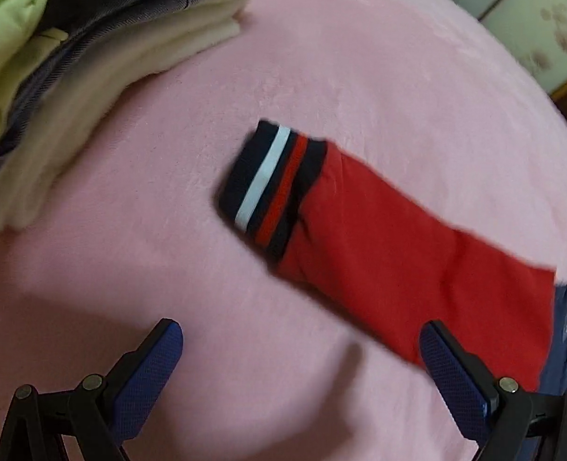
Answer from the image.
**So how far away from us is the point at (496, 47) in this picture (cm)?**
About 62.3 centimetres.

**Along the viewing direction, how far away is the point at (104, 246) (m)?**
About 0.112 metres.

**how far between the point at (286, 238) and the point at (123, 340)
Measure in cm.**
About 8.6 centimetres.

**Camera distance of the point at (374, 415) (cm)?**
About 11.9 centimetres.

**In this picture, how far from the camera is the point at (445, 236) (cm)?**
About 15.8 centimetres.

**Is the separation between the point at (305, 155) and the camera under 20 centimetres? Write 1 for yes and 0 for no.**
1

